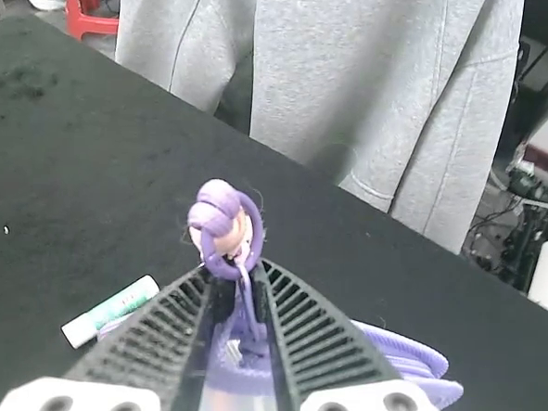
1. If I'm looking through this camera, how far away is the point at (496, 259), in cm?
About 137.4 cm.
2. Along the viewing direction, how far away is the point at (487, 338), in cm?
About 41.0 cm.
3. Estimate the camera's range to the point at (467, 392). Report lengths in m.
About 0.377 m.
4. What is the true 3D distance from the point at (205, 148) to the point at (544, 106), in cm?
About 162.3 cm.
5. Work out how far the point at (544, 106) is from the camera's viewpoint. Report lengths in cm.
About 164.5 cm.
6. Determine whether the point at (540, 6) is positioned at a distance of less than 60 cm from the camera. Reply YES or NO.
NO.
